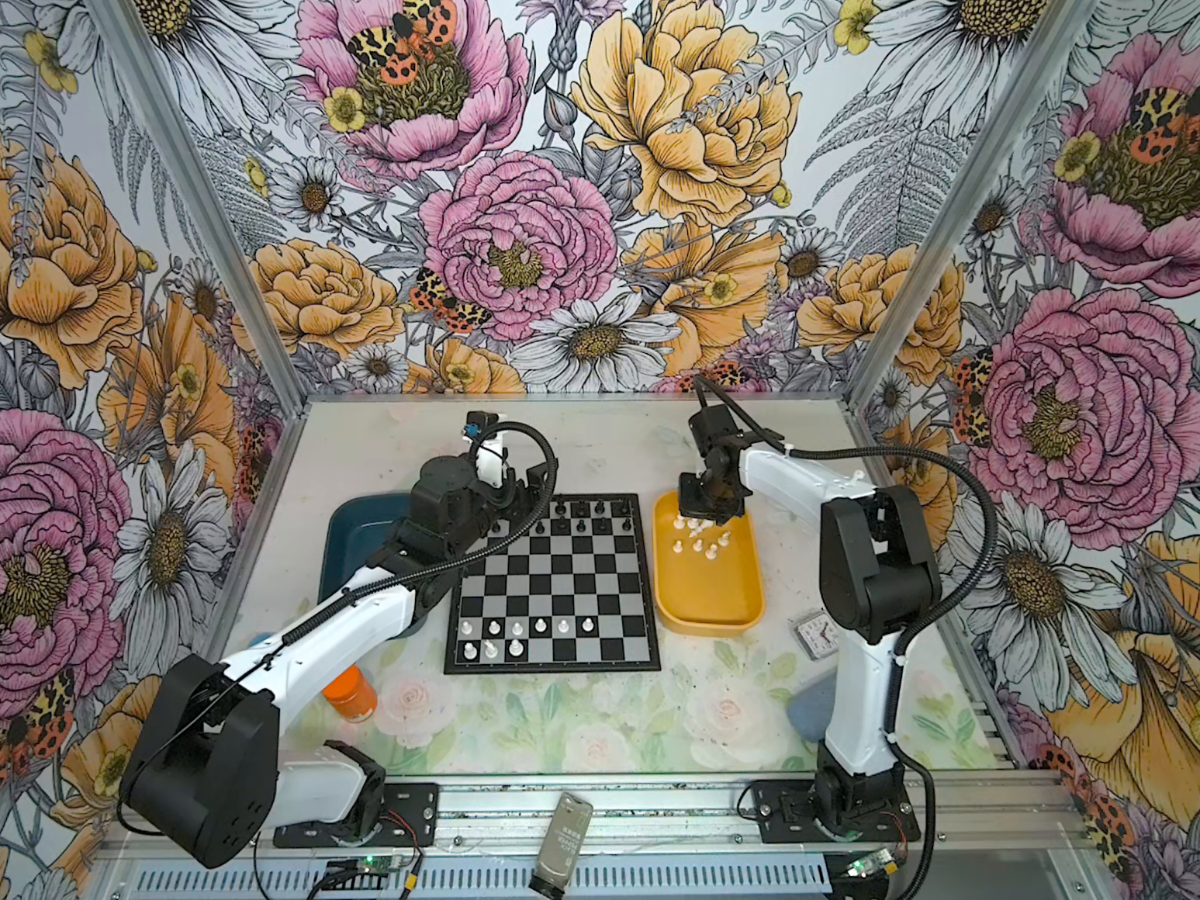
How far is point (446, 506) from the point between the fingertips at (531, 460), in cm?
22.1
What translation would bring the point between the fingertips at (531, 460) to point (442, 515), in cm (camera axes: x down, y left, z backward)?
5.5, 8.6, 20.2
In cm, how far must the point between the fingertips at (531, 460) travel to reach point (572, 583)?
24.5
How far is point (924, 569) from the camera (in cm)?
56.7
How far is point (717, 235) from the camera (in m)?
1.00
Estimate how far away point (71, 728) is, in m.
0.69
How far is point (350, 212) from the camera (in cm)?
96.6
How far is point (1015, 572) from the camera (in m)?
0.86
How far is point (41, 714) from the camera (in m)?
0.65
